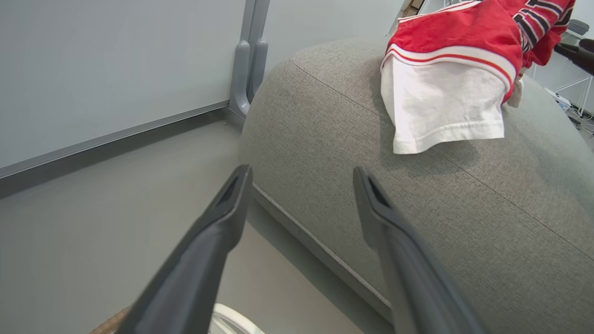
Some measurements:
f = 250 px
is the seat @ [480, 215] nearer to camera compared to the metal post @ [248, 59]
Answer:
Yes.
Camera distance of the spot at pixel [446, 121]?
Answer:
24.9 centimetres.
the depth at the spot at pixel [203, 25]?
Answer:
48.2 centimetres.
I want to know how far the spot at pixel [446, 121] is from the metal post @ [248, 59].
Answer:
52.9 centimetres.
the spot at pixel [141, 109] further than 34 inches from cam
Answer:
No.
